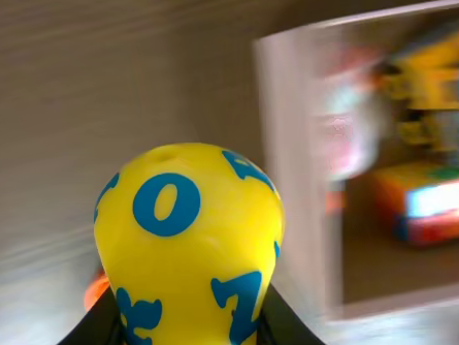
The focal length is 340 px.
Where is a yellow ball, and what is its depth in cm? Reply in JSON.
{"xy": [189, 215], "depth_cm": 6.7}
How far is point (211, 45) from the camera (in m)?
0.259
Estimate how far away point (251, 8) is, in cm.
25.4
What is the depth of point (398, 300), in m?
0.228
